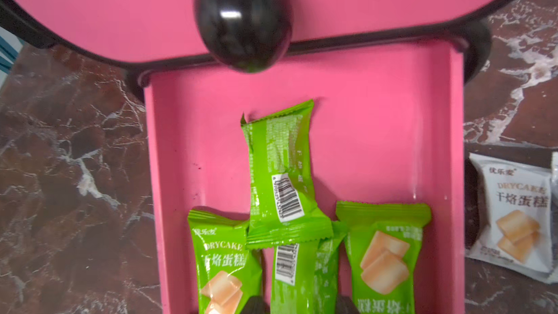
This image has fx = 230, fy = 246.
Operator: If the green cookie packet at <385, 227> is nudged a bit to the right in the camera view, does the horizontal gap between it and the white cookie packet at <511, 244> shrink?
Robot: yes
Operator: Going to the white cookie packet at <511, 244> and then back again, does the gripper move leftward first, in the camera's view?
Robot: no
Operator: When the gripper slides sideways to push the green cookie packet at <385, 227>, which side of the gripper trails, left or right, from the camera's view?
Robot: left
